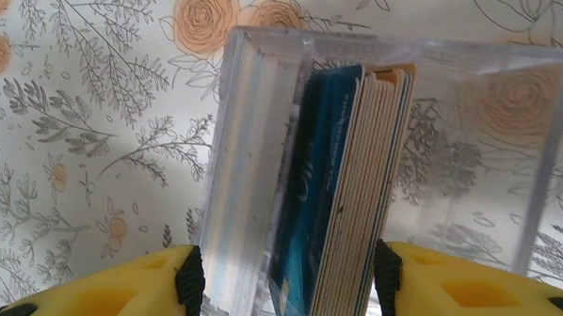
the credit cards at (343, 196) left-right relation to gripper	Right
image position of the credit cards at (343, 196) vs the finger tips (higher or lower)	Higher
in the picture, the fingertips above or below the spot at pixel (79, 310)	Above
